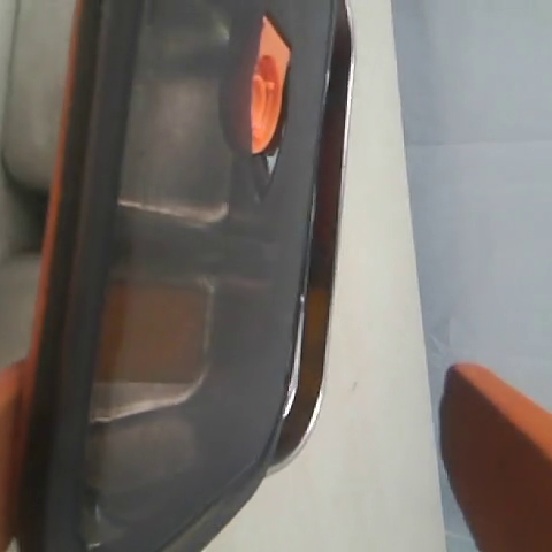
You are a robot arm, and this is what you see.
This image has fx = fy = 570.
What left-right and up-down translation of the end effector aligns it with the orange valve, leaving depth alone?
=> right 0.3in, then up 2.6in
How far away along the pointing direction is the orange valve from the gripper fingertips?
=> 4.1in
